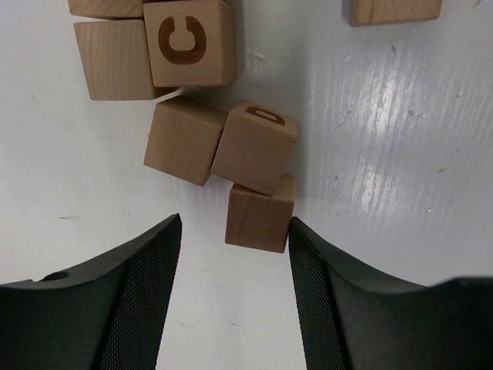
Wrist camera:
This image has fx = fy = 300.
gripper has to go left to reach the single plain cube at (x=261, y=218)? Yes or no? No
